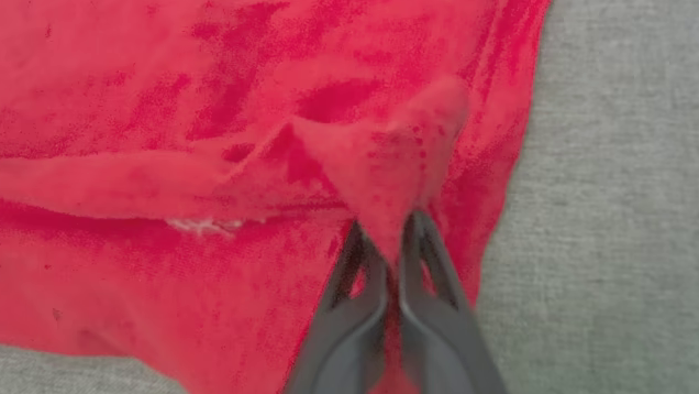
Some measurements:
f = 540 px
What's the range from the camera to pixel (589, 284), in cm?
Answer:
12.6cm or so.
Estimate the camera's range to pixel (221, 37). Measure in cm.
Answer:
Approximately 17.1cm.
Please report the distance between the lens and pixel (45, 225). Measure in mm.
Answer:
The depth is 165mm.
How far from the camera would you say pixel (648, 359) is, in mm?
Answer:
Looks like 118mm.
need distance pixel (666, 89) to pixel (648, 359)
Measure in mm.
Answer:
Looks like 72mm.
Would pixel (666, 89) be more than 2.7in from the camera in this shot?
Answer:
yes
